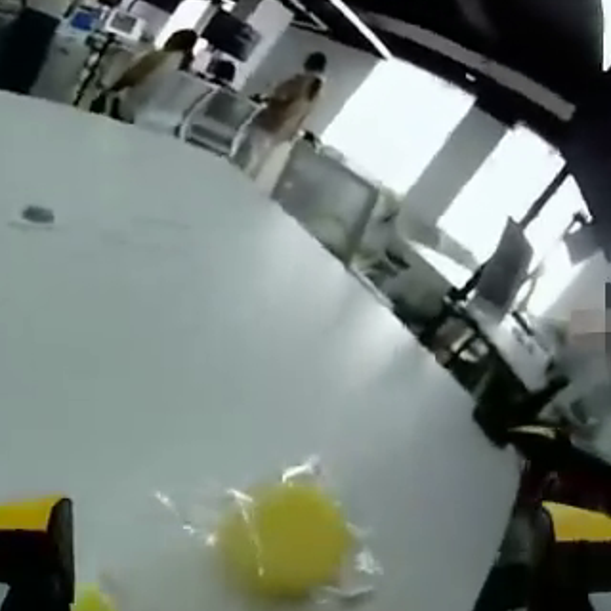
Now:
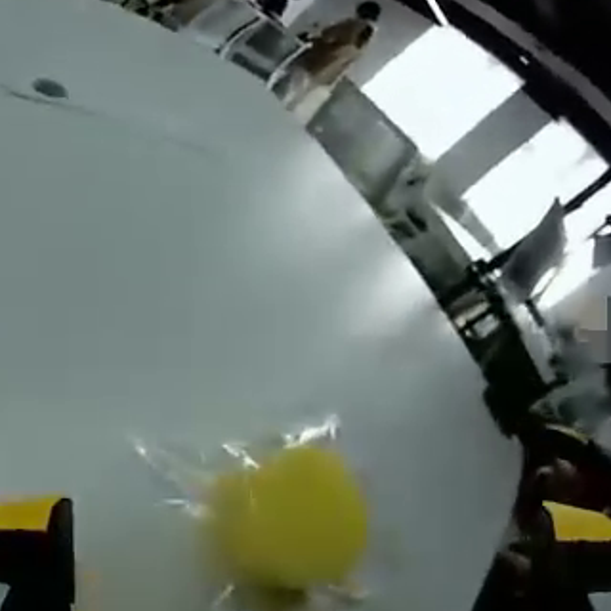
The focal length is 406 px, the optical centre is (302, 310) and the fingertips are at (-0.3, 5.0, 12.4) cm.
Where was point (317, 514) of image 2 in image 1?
[302, 529]
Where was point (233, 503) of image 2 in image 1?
[234, 528]
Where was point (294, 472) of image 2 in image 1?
[279, 500]
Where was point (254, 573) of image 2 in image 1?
[258, 585]
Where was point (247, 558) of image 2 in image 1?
[249, 569]
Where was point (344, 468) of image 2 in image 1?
[321, 493]
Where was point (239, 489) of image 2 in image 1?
[237, 518]
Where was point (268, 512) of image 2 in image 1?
[261, 532]
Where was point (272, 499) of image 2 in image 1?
[263, 522]
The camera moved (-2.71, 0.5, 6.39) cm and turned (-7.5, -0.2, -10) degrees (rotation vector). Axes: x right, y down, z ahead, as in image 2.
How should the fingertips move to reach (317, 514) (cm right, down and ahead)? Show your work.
Same point in image 1: (302, 529)
Lens distortion: too large to triangulate
Depth by eye ≈ 17.5 cm
Right of the camera ≈ 0.7 cm
Down from the camera ≈ 9.7 cm
Offset = (right, down, depth) - fingertips = (0.7, 9.7, 17.5) - (-0.3, 5.0, 12.4) = (1.0, 4.7, 5.1) cm
If I closed now, would that point be between the fingertips? no
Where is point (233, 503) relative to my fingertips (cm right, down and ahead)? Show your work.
Same point in image 1: (234, 528)
Lens distortion: too large to triangulate
Depth by eye ≈ 16.2 cm
Right of the camera ≈ -3.0 cm
Down from the camera ≈ 8.4 cm
Offset = (right, down, depth) - fingertips = (-3.0, 8.4, 16.2) - (-0.3, 5.0, 12.4) = (-2.7, 3.4, 3.8) cm
If I closed now, would that point be between the fingertips? no
